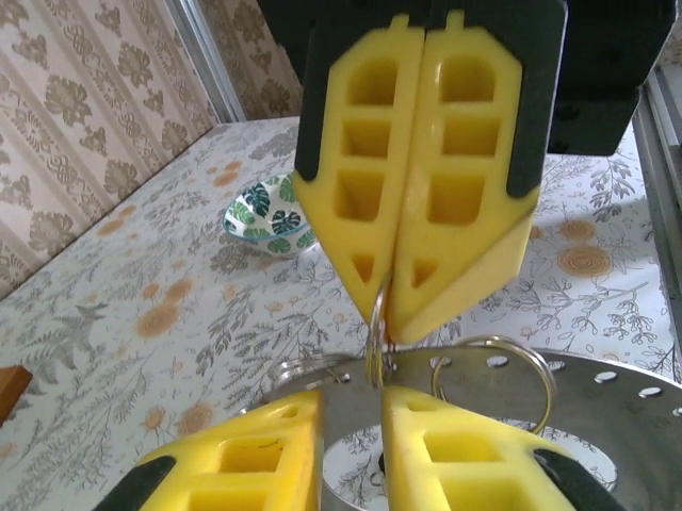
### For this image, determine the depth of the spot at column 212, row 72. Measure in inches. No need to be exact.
The spot at column 212, row 72 sits about 32 in away.

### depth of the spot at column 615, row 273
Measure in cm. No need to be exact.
Around 32 cm.

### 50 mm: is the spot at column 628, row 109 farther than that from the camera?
Yes

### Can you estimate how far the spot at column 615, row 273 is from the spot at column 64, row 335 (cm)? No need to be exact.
53 cm or so.

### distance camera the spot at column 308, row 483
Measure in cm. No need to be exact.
Maybe 6 cm.

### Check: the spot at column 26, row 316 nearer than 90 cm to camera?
Yes

